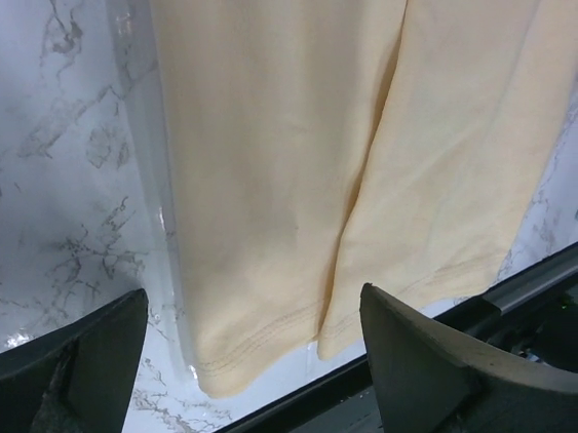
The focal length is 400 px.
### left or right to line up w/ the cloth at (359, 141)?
right

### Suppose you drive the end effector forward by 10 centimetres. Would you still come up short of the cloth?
no

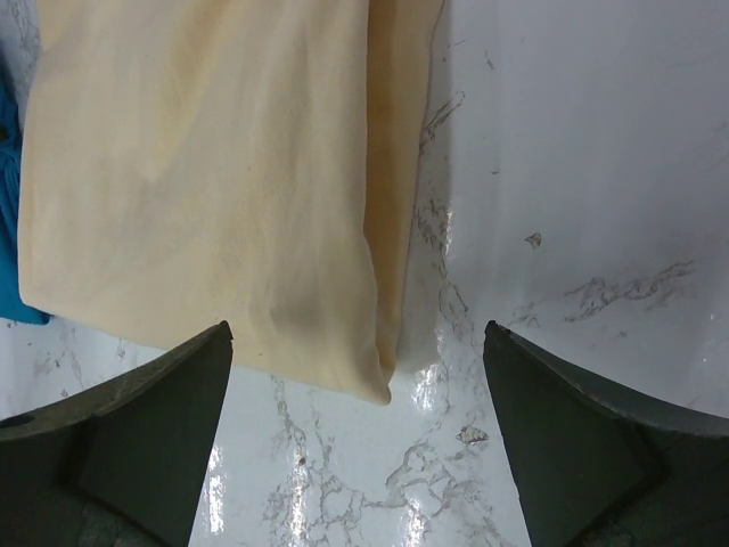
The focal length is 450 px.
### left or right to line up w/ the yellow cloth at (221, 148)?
left

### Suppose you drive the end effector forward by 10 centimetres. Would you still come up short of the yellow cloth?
no

